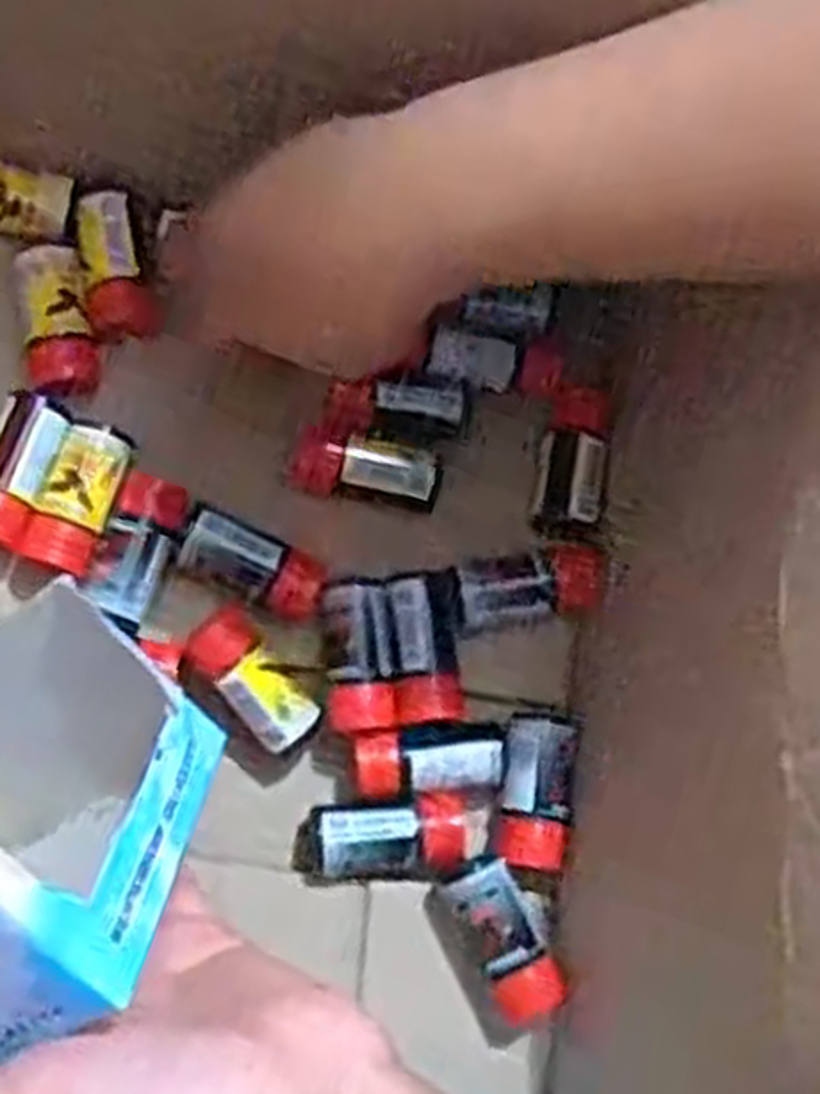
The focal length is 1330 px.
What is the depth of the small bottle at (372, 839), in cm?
45.7
